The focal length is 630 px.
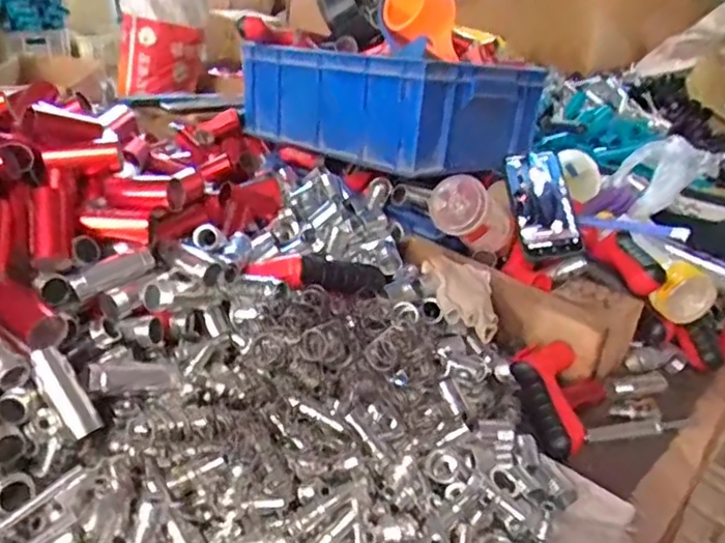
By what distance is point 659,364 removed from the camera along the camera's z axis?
0.77 metres

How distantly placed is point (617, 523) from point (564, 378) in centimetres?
18.1

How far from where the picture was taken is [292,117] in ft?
3.15

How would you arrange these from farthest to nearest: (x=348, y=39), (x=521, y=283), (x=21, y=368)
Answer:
(x=348, y=39), (x=521, y=283), (x=21, y=368)

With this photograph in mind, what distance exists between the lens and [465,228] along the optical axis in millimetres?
721

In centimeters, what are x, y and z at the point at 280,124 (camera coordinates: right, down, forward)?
(-12.9, -22.9, 98.7)

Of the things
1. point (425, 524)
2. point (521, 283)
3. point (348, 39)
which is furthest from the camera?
point (348, 39)

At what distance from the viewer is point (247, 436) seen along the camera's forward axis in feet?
1.56

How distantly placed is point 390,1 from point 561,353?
19.93 inches

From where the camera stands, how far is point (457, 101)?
0.80 metres

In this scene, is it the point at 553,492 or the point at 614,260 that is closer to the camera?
the point at 553,492

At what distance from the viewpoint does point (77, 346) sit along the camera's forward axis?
1.681ft

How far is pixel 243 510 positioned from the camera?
1.431 ft

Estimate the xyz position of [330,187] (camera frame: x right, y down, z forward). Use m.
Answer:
(-0.041, -0.109, 0.812)

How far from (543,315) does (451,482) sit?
263 mm

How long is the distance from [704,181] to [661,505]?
76.1 centimetres

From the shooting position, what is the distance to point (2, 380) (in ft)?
1.40

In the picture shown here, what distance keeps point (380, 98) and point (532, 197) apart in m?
0.23

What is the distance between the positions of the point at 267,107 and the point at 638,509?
0.75 metres

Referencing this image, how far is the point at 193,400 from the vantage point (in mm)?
496

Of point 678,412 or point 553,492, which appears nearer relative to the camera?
point 553,492

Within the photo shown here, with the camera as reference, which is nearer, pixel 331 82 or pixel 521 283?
pixel 521 283

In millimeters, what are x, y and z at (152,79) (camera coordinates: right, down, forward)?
(-886, -812, 2666)
